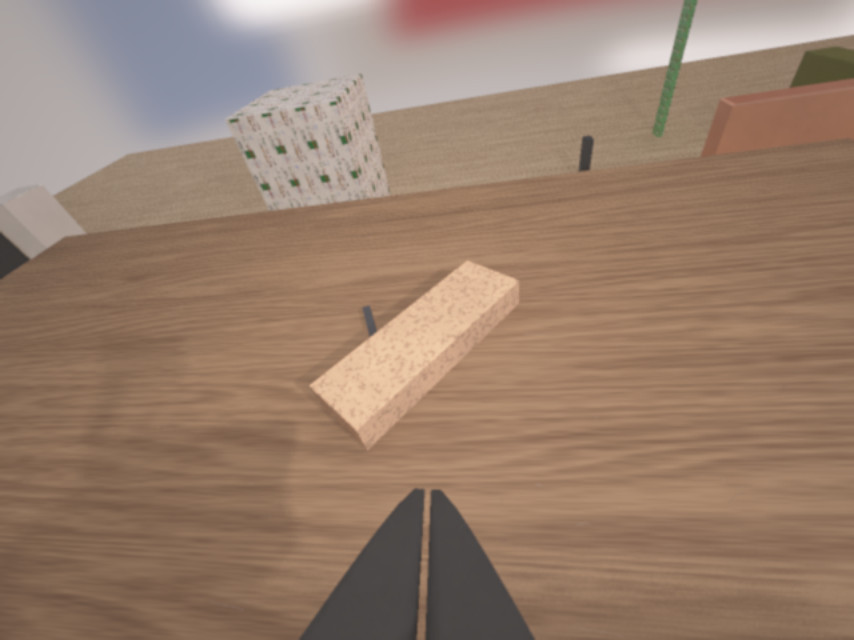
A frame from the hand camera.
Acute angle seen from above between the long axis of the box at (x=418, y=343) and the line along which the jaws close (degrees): 49
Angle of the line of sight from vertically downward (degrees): 47
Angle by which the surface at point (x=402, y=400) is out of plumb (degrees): 0
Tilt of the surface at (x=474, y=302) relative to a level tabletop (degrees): 0
